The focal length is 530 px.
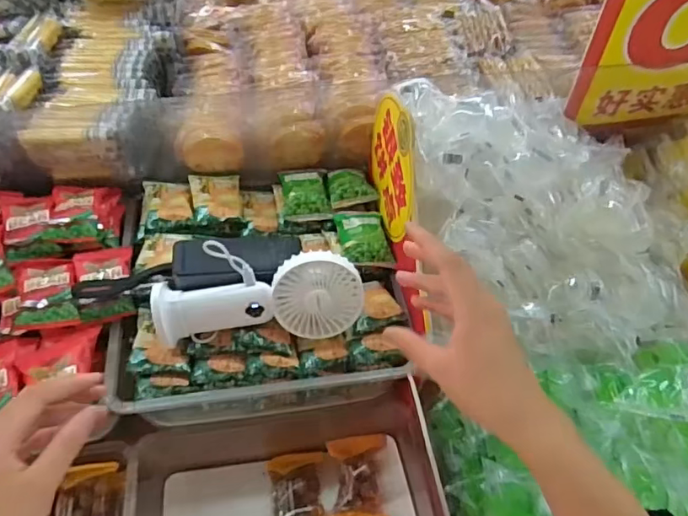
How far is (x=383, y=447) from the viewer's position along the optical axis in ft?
1.96

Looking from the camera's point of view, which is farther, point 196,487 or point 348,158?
point 348,158

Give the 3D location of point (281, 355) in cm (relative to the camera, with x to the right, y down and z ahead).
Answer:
(-6.2, 9.7, 52.1)

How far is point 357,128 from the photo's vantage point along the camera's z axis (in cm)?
63.1

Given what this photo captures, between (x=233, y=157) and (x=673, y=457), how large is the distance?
54.4cm

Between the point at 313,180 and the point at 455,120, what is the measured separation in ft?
0.66

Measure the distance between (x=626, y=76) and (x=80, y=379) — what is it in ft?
2.11

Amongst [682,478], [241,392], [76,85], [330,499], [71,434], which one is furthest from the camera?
[76,85]

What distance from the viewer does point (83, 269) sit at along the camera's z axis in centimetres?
55.1

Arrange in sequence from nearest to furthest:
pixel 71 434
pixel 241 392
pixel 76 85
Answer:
pixel 71 434 → pixel 241 392 → pixel 76 85

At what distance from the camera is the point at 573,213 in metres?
0.51

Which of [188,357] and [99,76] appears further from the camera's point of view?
[99,76]

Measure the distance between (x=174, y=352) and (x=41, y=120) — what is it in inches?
12.09

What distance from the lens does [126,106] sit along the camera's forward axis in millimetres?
617

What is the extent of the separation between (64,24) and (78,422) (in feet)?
2.01

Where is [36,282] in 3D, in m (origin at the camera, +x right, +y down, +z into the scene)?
(-0.306, 0.024, 0.522)

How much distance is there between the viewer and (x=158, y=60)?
736mm

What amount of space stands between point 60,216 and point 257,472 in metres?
0.36

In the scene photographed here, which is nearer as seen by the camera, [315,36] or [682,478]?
[682,478]

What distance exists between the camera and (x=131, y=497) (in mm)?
518

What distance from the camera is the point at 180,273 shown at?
50.1 cm

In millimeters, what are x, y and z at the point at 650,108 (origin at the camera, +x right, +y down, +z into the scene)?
(382, -186, 654)

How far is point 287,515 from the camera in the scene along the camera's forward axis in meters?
0.56
